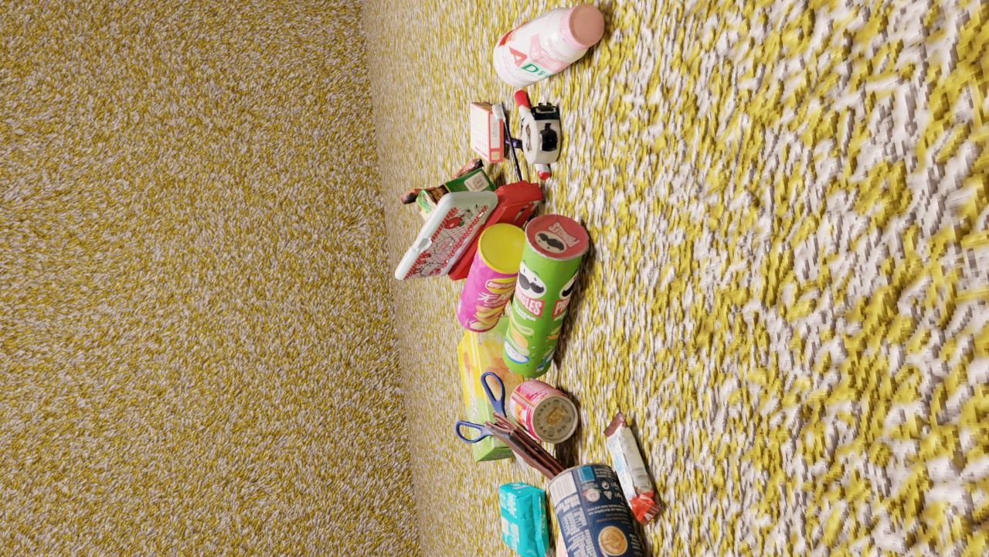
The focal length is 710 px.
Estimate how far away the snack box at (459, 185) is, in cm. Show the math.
Opposite edges: (416, 205), (487, 175)
True span across the line of sight ≈ 12.0 cm
Span in pixels = sqrt((487 - 416)^2 + (205 - 175)^2) = 77 px
Depth = focal length * true span / span in pixels = 710 * 12.0 / 77 = 110.6 cm
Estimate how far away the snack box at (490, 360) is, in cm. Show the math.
Opposite edges: (486, 332), (503, 458)
True span across the line of sight ≈ 21.0 cm
Span in pixels = sqrt((503 - 486)^2 + (458 - 332)^2) = 127 px
Depth = focal length * true span / span in pixels = 710 * 21.0 / 127 = 117.4 cm
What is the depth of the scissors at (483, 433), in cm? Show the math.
Opposite edges: (481, 373), (495, 460)
True span across the line of sight ≈ 12.9 cm
Span in pixels = sqrt((495 - 481)^2 + (460 - 373)^2) = 88 px
Depth = focal length * true span / span in pixels = 710 * 12.9 / 88 = 104.1 cm
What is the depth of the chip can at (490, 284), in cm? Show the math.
Opposite edges: (509, 224), (475, 331)
True span across the line of sight ≈ 15.8 cm
Span in pixels = sqrt((509 - 475)^2 + (331 - 224)^2) = 112 px
Depth = focal length * true span / span in pixels = 710 * 15.8 / 112 = 100.2 cm
